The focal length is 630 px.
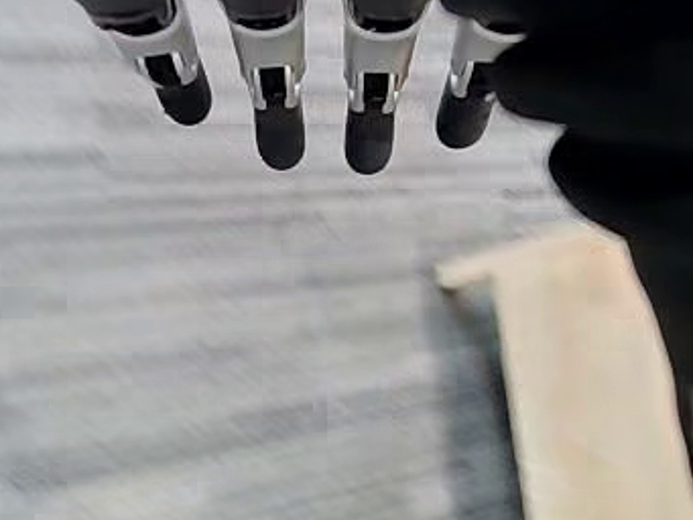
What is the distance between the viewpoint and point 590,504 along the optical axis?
0.509 meters

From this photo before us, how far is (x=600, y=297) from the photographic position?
1.637 feet

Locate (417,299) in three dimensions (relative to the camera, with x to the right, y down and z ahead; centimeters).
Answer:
(7.0, 3.9, 62.9)

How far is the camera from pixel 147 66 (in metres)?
0.146

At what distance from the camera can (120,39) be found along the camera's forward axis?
0.424 feet

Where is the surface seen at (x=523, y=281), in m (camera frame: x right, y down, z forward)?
(0.159, 0.019, 0.574)

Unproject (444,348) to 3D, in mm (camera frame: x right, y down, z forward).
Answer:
(97, 87, 636)

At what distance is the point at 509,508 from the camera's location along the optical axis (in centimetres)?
65.0

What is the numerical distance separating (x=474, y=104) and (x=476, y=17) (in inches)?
3.93

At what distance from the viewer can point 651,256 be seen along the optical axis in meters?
0.073

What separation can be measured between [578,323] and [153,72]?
0.446 metres

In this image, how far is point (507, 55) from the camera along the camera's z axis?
0.069 meters

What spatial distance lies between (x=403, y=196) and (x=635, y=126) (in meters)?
0.577

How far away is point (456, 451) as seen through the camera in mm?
628

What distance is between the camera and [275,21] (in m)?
0.133
